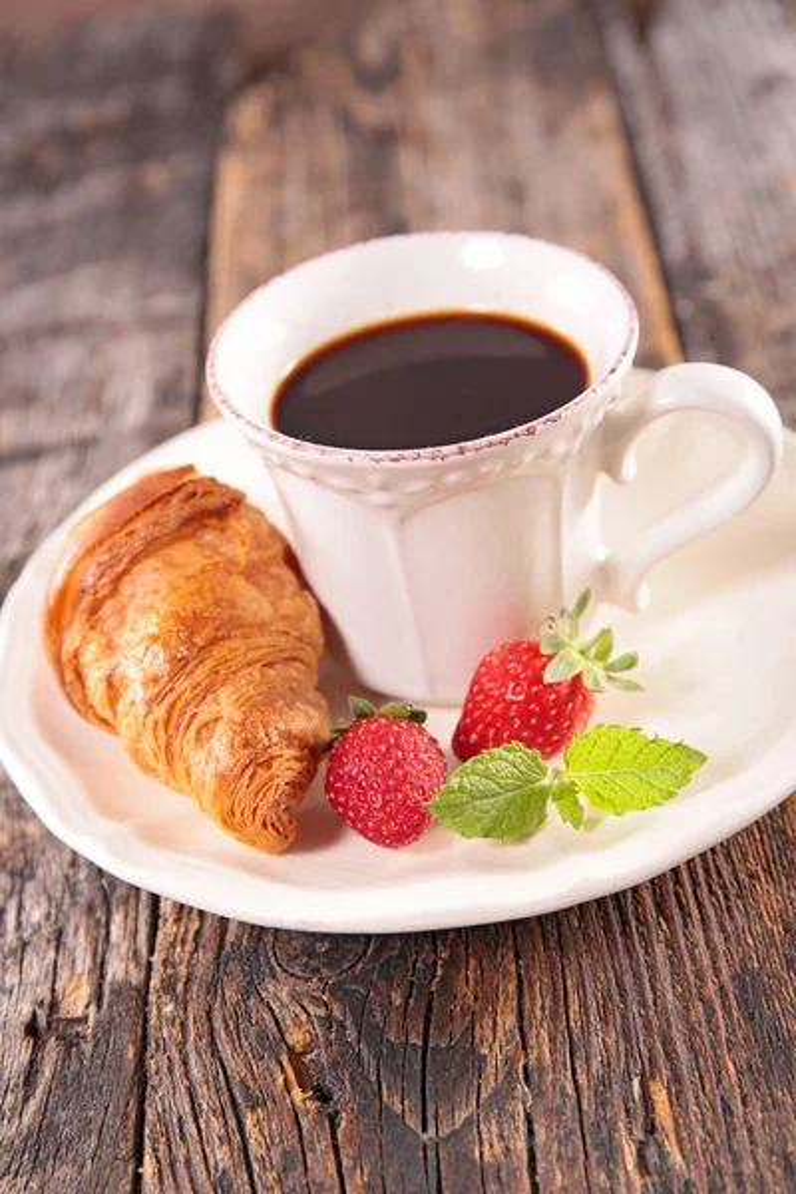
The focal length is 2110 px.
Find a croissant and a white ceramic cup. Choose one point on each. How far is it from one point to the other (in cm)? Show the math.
Croissant: pixel (196, 647), depth ≈ 42.0 cm
White ceramic cup: pixel (474, 496), depth ≈ 41.2 cm
Offset across the image ≈ 6.3 cm
Depth offset = 42.0 - 41.2 = 0.8 cm
Total distance = √(offset across the image² + depth offset²) = √(6.3² + 0.8²) = 6.4 cm
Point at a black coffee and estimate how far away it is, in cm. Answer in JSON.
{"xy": [428, 383], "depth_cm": 44.0}
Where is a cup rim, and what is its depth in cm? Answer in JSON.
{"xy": [420, 452], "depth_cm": 39.6}
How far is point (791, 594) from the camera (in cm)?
43.7
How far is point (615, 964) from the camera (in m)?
0.393
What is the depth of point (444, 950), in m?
0.401
